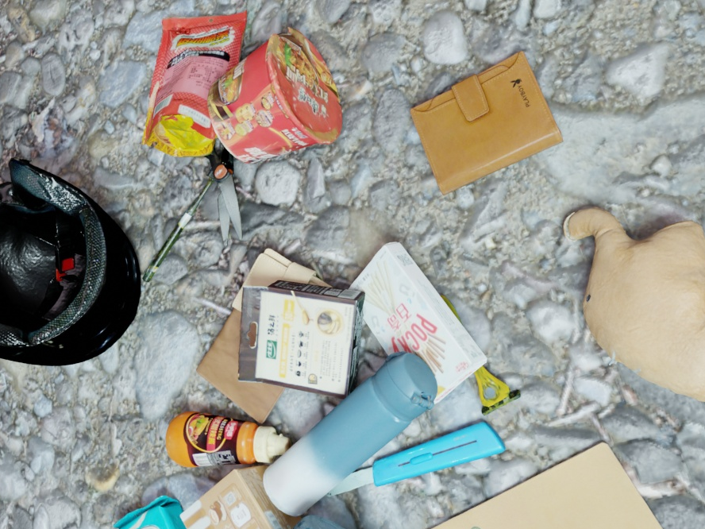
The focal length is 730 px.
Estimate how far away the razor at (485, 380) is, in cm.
74.7
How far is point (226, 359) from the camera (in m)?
0.866
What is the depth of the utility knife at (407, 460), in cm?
76.6
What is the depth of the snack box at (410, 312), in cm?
76.2
